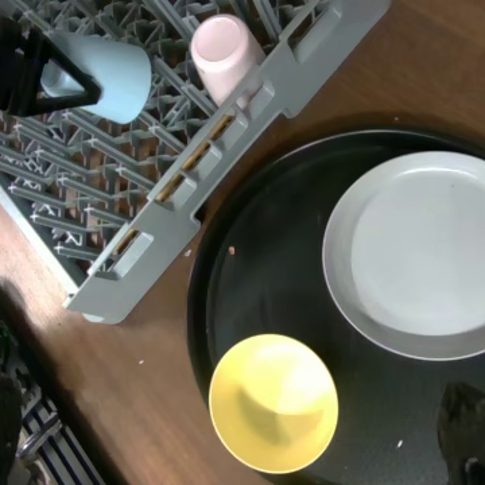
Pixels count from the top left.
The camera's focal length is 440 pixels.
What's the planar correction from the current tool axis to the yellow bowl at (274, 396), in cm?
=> Go 4.6cm to the right and 24.9cm down.
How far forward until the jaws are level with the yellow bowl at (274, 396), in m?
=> 0.259m more.
